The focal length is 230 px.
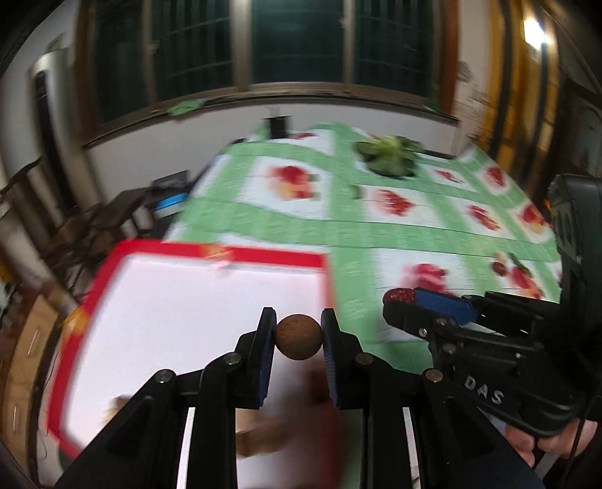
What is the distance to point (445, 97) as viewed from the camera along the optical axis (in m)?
0.956

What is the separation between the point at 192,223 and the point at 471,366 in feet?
1.072

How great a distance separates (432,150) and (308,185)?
1309 mm

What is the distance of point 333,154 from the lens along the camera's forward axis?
0.452m

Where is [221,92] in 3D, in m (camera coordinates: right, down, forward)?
(-0.466, -0.984, 1.102)

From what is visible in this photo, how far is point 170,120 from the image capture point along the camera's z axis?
1085mm

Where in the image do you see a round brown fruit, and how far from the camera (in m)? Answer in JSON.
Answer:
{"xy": [299, 338], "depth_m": 0.100}

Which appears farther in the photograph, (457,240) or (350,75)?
(350,75)

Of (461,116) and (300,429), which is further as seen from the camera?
(461,116)

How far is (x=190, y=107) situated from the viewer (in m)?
1.020

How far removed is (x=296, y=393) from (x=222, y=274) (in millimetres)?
146

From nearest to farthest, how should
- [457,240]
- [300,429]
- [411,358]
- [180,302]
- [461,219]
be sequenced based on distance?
[300,429] → [411,358] → [180,302] → [457,240] → [461,219]

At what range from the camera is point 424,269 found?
0.851 feet

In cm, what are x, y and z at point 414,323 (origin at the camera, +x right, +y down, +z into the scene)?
(7.1, 4.2, 12.5)

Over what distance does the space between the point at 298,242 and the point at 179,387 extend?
24.7 cm

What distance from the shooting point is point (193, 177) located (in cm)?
135.2

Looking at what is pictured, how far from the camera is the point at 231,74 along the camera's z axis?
3.553ft

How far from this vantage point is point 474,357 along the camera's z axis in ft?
0.247
